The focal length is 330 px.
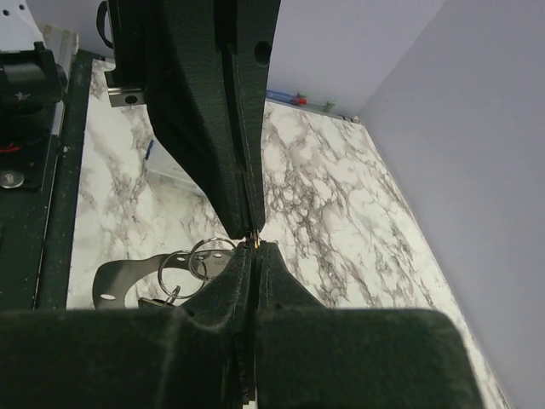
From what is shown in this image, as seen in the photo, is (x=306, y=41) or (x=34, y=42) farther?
(x=306, y=41)

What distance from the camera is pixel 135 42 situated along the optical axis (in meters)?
0.150

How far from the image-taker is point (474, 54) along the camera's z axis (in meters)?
0.710

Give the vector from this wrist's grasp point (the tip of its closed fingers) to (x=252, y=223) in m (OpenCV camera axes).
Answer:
(-0.004, -0.012, 0.003)

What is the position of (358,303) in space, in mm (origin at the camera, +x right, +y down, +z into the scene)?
(144, 168, 578)

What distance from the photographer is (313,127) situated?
84.3 cm

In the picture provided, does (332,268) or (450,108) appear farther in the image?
(450,108)

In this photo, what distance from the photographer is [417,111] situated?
32.74 inches

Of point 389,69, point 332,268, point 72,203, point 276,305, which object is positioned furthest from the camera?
point 389,69

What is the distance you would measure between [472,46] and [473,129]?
185 mm

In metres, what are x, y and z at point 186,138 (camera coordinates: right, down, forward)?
(-0.044, -0.034, 0.164)

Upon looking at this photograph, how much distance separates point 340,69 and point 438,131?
0.295 m

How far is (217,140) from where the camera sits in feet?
0.451

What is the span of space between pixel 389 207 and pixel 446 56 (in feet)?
1.228

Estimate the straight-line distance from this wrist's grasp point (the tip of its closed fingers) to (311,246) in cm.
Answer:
46.7

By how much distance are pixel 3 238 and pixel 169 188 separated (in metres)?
0.224

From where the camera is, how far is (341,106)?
3.220 ft

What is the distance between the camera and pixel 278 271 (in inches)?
4.10

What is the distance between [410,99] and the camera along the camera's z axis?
0.852 metres

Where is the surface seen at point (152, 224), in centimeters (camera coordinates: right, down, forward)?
(-18.1, 2.6, 49.3)

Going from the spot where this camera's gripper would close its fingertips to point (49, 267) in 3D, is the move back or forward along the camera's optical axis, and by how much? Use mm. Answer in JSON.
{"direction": "forward", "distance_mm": 255}

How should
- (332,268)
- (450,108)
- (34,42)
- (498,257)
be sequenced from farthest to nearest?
(450,108), (498,257), (332,268), (34,42)

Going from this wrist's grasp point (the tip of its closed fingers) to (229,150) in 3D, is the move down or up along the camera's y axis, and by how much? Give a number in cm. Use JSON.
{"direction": "up", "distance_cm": 4.3}

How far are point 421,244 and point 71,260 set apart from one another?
0.689m

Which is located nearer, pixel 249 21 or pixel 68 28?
pixel 249 21

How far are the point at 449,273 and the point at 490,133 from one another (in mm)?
307

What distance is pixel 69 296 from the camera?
1.283 ft
